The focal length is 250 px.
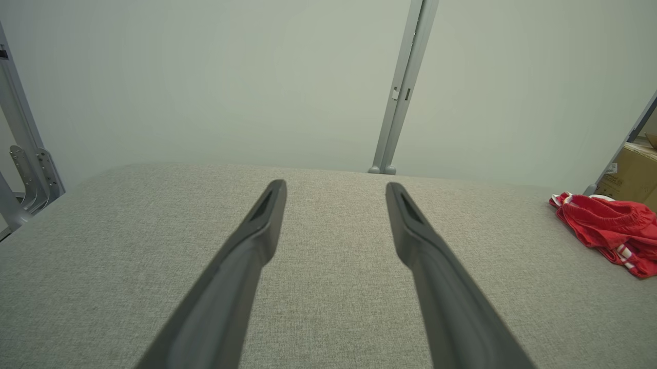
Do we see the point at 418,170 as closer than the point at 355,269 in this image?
No

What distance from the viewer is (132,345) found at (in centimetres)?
17.2

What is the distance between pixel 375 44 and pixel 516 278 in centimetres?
52.5

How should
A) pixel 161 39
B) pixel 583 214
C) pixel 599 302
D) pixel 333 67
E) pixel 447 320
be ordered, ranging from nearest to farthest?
pixel 447 320 < pixel 599 302 < pixel 583 214 < pixel 161 39 < pixel 333 67

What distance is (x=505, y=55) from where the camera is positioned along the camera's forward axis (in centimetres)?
61.0

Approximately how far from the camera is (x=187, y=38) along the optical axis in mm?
479

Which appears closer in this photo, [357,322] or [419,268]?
[419,268]

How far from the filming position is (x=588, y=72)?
657 millimetres

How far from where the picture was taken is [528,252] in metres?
0.317

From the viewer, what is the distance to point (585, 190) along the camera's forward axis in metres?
0.877

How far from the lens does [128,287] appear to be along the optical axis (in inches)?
8.18

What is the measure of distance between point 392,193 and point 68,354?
9.73 inches

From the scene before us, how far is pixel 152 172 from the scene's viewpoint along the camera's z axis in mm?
362

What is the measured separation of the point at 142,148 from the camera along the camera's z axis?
57.9 centimetres

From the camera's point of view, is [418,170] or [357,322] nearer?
[357,322]

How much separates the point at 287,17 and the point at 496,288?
0.583 metres

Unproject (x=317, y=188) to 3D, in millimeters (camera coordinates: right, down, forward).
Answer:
(-16, 17, 385)

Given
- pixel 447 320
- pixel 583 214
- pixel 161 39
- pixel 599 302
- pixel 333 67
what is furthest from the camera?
pixel 333 67

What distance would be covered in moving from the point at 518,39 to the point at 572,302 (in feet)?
2.033

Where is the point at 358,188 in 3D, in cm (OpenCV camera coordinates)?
(4.8, 1.7, 40.1)

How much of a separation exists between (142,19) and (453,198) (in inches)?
25.63

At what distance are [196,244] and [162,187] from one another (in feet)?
0.426

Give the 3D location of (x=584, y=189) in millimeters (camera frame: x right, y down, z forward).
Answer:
(944, 45, 876)
